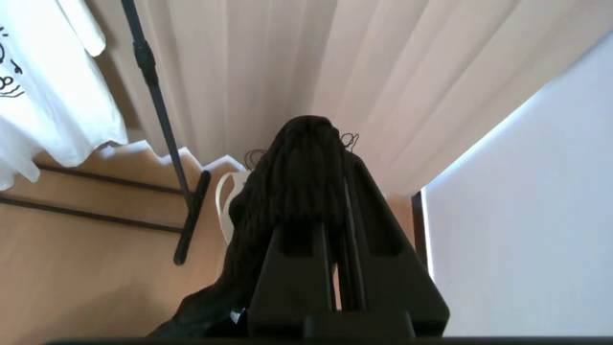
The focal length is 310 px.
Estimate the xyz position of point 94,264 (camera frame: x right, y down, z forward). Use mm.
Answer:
(-753, 333, 1126)

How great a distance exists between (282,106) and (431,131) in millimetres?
517

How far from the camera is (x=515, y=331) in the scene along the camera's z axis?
0.823 meters

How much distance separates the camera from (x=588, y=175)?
0.715m

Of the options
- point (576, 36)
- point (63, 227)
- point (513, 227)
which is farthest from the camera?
point (63, 227)

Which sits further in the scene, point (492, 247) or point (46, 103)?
point (492, 247)

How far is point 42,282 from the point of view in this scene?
107.0 centimetres

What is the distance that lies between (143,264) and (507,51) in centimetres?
132.9

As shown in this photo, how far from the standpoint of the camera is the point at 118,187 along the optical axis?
1.283m

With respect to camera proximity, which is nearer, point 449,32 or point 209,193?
point 449,32

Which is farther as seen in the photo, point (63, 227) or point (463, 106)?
point (63, 227)

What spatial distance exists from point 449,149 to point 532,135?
0.285 meters

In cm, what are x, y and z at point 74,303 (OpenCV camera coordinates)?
(-77.5, 44.6, 105.5)

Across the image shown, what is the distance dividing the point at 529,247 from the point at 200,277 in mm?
1063

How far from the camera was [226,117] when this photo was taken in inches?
44.98

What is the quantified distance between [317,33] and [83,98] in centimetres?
66.0

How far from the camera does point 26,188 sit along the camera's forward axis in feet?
3.966

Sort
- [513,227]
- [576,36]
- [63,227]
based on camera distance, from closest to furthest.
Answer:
1. [576,36]
2. [513,227]
3. [63,227]

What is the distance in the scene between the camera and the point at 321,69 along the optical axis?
2.934 feet

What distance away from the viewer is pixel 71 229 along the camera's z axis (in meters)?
1.170

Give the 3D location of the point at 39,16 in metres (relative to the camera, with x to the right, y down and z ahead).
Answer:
(-0.558, -0.328, 0.664)

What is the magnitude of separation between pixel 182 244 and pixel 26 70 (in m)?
0.716

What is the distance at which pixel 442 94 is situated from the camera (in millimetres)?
925
